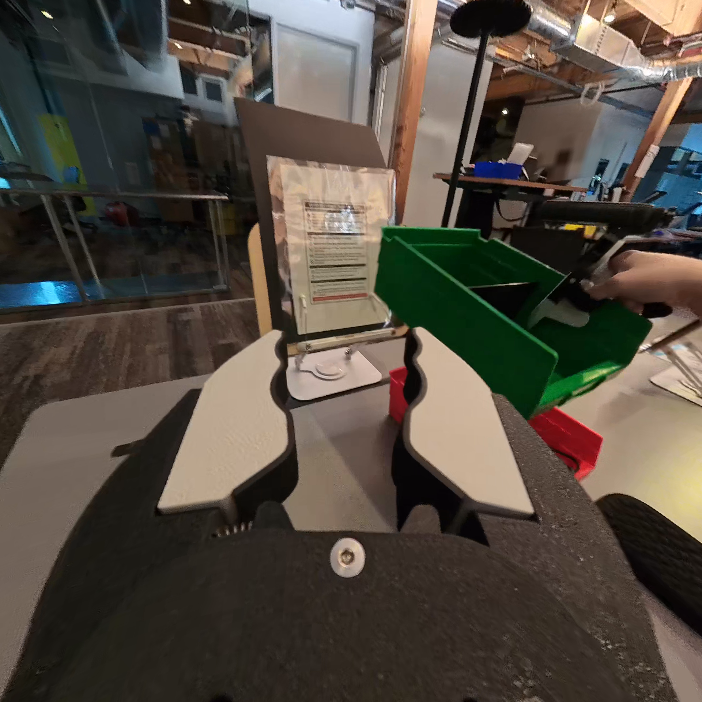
Prompt: Please tell me the depth of the red bin seen at (562, 437) as seen from the camera.
Response: 50.2 cm.

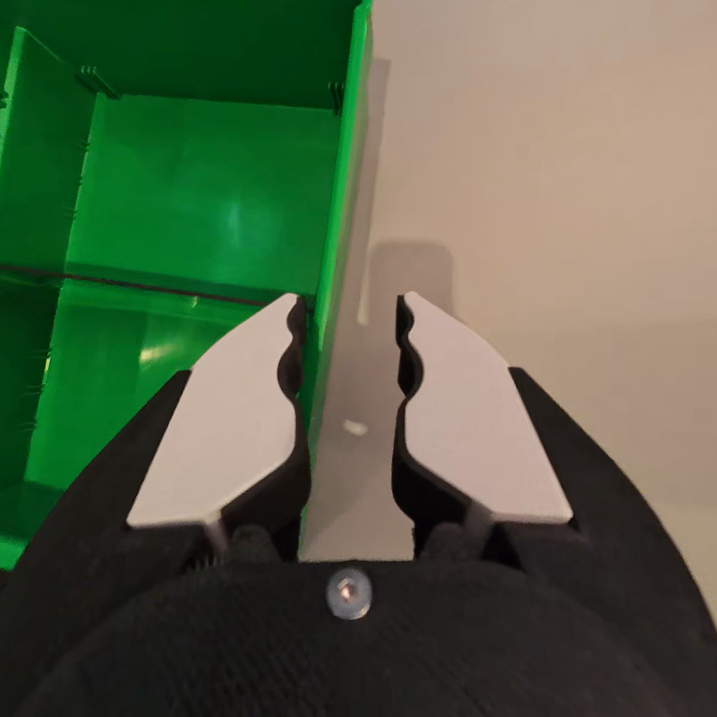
Prompt: Please tell me the depth of the spot at pixel (375, 202) as seen from the camera.
Response: 22.7 cm.

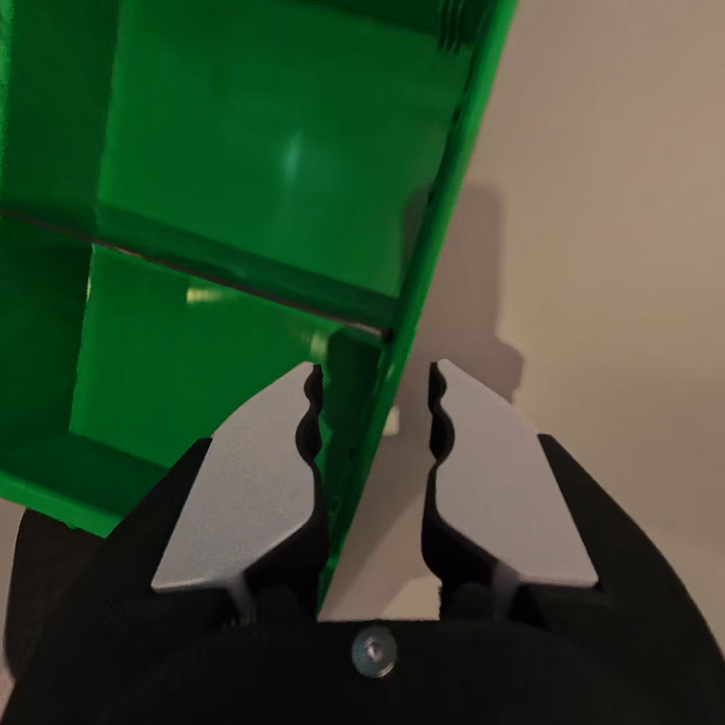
Prompt: Please tell me the depth of the divider seen at (222, 274) as seen from the camera.
Response: 20.3 cm.

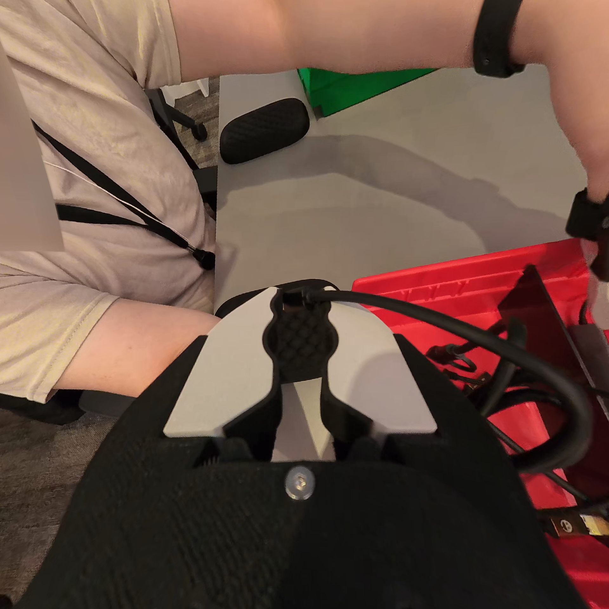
Prompt: Please tell me the depth of the green bin seen at (345, 89) as seen from the camera.
Response: 44.5 cm.

